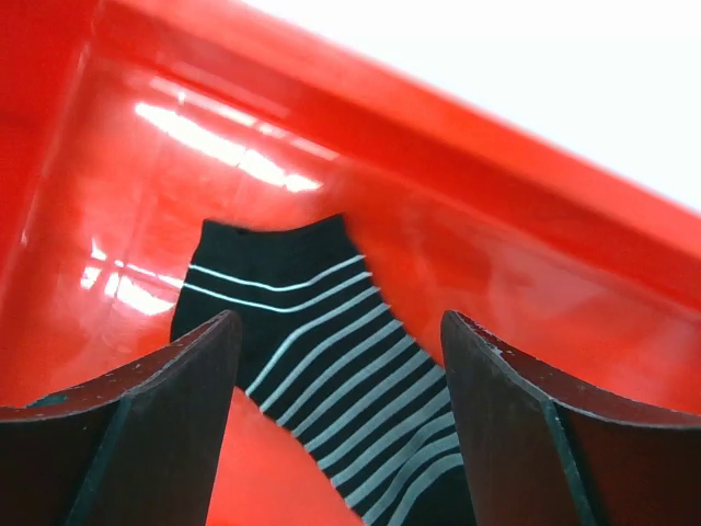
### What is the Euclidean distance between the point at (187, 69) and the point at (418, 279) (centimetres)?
Roughly 13.5 cm

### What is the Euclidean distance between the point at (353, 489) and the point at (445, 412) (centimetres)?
Roughly 6.0 cm

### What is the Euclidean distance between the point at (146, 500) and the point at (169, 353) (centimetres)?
Roughly 3.4 cm

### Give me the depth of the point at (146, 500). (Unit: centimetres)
Roughly 8.0 cm

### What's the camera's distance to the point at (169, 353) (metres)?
Roughly 0.104 m

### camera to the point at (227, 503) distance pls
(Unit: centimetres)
Roughly 21.5 cm

